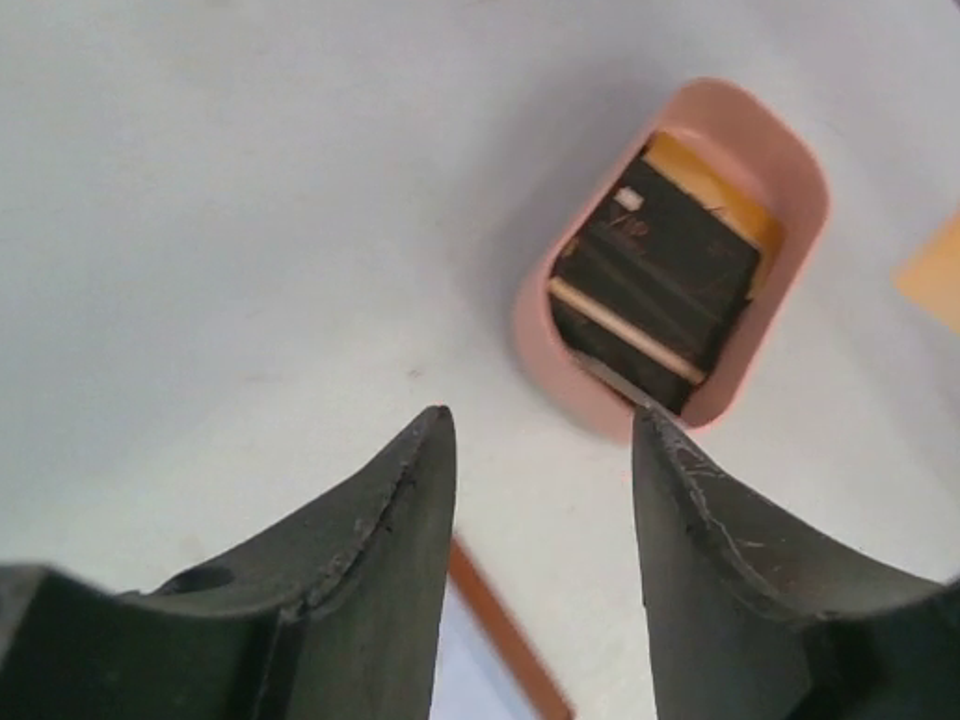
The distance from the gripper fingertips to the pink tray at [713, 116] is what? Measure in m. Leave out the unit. 0.307
